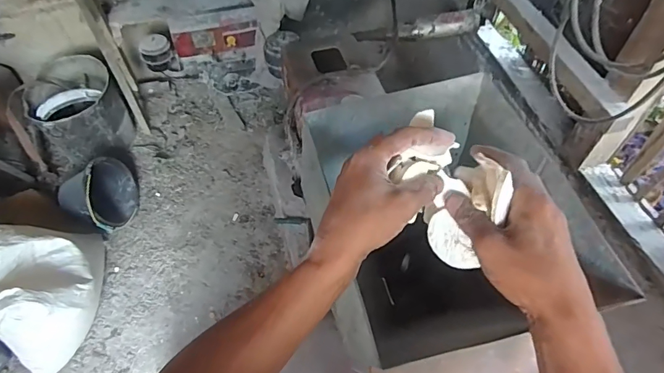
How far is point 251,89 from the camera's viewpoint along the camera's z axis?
210.3cm

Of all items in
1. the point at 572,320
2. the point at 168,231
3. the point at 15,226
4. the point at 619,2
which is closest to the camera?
the point at 572,320

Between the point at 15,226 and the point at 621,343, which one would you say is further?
the point at 15,226

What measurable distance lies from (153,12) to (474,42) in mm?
1208

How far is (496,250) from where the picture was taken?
0.341 m

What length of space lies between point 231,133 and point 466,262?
173.3cm

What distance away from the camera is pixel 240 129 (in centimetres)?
200.0

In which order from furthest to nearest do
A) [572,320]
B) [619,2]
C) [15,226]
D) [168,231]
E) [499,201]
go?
[168,231]
[15,226]
[619,2]
[499,201]
[572,320]

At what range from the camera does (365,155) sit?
1.190 ft

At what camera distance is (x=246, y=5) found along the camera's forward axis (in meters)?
1.744

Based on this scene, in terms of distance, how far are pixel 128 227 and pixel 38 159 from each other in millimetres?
672

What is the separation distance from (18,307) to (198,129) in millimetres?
1086

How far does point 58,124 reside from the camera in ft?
5.365

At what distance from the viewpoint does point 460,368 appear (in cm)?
52.8

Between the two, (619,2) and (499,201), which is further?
(619,2)

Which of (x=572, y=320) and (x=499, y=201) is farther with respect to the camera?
(x=499, y=201)

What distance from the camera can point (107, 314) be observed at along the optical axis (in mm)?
1544

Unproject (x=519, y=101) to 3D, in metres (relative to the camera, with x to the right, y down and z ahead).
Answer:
(0.588, -0.267, 1.452)

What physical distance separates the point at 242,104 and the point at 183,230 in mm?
727

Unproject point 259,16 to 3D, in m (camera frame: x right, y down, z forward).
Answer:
(-0.290, -0.668, 1.718)

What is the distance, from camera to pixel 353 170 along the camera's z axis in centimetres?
36.5

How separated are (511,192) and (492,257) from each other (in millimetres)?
55

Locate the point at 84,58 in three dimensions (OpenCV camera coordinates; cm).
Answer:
(-104.3, -53.8, 175.4)
